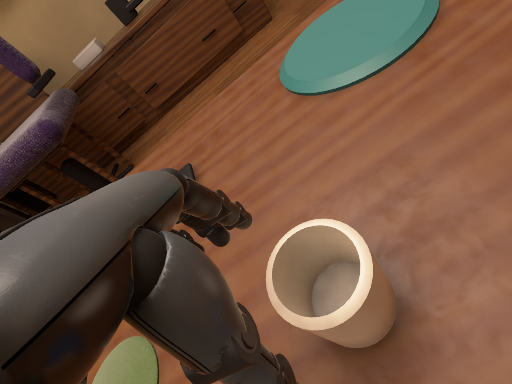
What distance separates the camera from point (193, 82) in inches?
83.52

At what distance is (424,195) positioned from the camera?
0.303m

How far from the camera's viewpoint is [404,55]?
1.449 ft

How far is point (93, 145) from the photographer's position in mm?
2129

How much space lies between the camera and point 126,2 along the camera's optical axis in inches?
76.28

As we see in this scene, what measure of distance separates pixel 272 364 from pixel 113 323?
7.2 centimetres

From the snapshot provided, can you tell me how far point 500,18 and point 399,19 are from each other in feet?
0.464

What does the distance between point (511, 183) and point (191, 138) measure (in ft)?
2.040

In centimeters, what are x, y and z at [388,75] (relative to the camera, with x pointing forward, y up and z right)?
(43.7, 18.5, 21.1)

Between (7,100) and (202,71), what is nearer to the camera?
(7,100)

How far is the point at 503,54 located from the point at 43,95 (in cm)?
199.4

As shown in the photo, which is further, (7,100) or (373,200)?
(7,100)

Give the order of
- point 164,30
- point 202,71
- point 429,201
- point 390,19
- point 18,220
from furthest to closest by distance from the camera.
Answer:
point 18,220 > point 202,71 > point 164,30 > point 390,19 > point 429,201

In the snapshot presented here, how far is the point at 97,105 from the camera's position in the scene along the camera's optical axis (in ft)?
6.473

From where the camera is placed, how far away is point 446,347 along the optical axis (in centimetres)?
22.6

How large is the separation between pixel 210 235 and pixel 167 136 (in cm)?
187.2

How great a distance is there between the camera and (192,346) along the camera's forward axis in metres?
0.086

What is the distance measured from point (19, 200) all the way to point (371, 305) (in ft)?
10.355

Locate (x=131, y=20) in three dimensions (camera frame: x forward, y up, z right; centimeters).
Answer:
(200.7, 125.4, -91.0)

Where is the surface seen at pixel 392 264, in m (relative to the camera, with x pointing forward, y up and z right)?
(0.283, -0.075, 0.141)

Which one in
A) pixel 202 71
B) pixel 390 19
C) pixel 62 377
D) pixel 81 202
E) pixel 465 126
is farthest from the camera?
pixel 202 71

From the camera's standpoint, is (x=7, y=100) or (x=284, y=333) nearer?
(x=284, y=333)

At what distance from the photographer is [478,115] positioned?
31.9 cm
